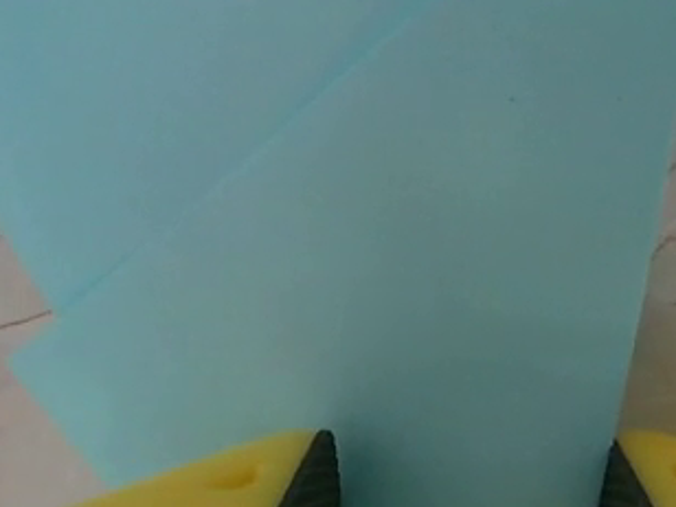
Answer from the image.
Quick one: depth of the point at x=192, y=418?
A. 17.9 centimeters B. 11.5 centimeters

B. 11.5 centimeters

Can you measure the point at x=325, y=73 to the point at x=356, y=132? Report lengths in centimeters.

0.8 centimeters

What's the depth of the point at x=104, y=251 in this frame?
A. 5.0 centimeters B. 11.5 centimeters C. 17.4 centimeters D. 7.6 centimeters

B. 11.5 centimeters

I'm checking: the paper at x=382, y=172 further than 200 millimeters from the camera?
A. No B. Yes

A. No

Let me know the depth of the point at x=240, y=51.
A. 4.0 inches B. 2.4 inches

A. 4.0 inches

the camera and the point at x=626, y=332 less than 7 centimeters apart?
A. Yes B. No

B. No

